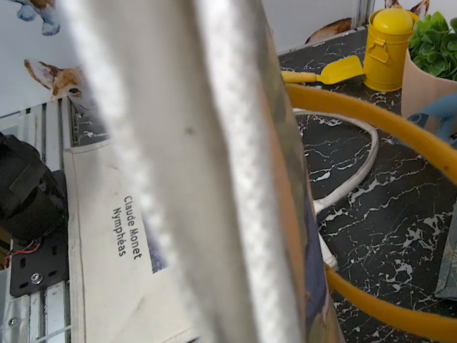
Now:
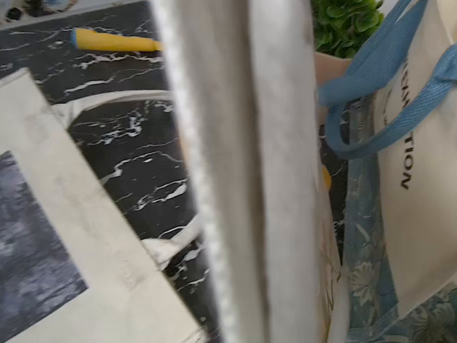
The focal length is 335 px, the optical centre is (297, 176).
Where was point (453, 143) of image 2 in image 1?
out of view
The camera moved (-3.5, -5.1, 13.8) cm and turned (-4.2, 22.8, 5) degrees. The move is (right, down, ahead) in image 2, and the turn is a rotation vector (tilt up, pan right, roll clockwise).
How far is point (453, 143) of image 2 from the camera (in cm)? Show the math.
Match in image 1: out of view, so can't triangulate
Estimated depth: about 20.5 cm
